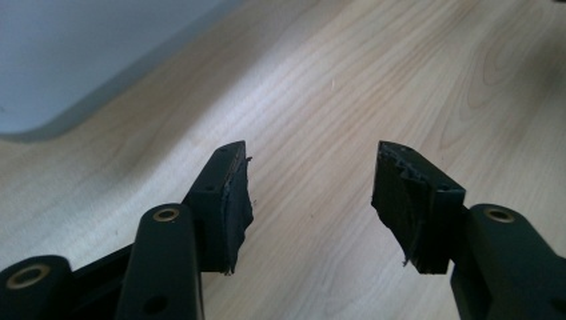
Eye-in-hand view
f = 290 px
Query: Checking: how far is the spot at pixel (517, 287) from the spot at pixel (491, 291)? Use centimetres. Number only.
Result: 0.7
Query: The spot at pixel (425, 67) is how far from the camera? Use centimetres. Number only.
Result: 20.8
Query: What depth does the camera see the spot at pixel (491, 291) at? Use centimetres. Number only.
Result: 5.5
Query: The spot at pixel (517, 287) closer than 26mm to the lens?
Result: No.
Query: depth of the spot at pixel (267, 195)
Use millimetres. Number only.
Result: 152
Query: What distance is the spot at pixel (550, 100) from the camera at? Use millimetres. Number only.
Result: 235
